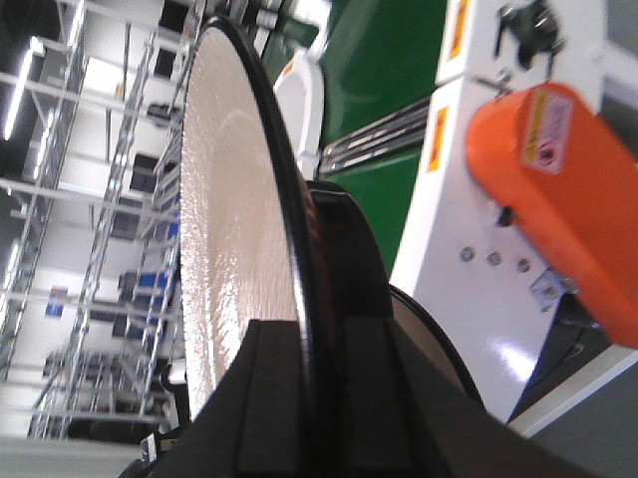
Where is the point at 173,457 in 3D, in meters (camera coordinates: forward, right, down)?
(0.072, -0.021, 0.034)

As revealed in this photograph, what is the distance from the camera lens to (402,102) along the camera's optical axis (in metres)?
0.874

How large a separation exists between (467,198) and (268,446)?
0.650 meters

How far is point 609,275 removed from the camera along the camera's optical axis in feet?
2.100

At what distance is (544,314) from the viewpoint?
0.723 metres

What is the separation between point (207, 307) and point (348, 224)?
0.496ft

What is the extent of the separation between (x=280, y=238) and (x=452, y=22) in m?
0.671

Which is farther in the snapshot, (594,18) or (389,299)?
(594,18)

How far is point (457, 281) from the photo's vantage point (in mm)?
683

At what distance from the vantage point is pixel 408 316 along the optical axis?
0.281 meters

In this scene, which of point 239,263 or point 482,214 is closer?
point 239,263

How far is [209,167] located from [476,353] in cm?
56.1

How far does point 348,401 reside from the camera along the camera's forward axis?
86mm

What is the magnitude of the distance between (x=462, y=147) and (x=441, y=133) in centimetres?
4.1

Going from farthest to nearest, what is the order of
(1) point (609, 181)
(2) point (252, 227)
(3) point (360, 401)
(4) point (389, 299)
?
(1) point (609, 181), (2) point (252, 227), (4) point (389, 299), (3) point (360, 401)

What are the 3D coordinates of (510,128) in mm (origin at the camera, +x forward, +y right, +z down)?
(614, 237, -115)

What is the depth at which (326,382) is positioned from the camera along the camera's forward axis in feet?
0.302

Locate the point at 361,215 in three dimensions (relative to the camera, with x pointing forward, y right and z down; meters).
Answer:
(0.143, 0.012, -0.002)

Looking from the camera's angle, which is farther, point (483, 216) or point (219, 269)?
point (483, 216)

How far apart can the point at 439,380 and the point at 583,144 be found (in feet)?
2.134

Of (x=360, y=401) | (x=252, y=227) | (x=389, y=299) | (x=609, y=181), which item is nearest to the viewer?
(x=360, y=401)

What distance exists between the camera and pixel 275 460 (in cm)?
7.2

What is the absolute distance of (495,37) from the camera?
722 mm
